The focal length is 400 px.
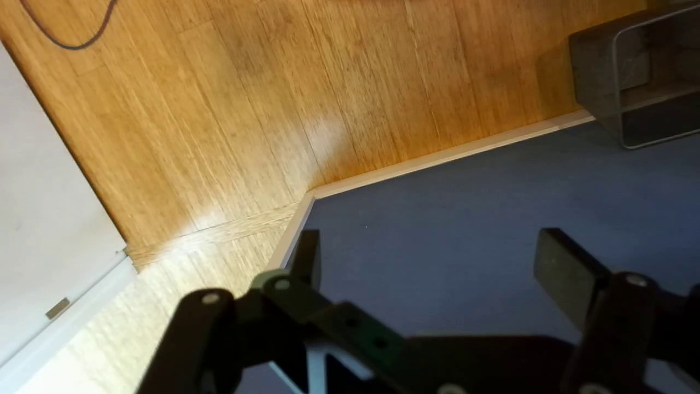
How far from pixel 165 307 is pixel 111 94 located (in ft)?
2.932

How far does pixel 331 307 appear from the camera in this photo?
0.098 meters

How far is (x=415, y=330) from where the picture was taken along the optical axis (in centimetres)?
62.8

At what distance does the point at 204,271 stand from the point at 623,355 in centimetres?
168.3

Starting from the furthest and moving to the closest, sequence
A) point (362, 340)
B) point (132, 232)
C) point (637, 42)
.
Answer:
1. point (132, 232)
2. point (637, 42)
3. point (362, 340)

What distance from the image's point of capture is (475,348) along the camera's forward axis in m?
0.092

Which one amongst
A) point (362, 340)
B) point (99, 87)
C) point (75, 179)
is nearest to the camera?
point (362, 340)

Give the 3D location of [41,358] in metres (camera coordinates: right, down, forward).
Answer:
(-0.917, 0.466, 1.183)

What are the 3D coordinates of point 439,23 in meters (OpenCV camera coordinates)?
(0.243, -0.493, 1.123)

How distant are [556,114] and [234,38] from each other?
98.6 centimetres

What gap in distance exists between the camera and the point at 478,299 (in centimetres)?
63.8

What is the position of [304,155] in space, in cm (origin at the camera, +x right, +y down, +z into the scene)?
(-16.4, -15.1, 135.2)

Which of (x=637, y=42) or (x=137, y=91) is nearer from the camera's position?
(x=637, y=42)

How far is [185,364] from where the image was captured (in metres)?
0.085

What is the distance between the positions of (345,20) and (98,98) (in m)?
0.875

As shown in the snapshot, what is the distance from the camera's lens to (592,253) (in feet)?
2.093

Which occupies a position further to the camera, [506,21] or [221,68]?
[221,68]

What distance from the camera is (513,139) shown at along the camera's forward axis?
1160 mm

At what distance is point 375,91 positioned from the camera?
4.038 ft

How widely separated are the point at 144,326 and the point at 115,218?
0.541 meters

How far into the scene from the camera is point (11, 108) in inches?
49.41

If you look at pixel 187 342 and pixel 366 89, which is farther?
pixel 366 89

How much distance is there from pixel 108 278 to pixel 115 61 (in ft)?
2.507
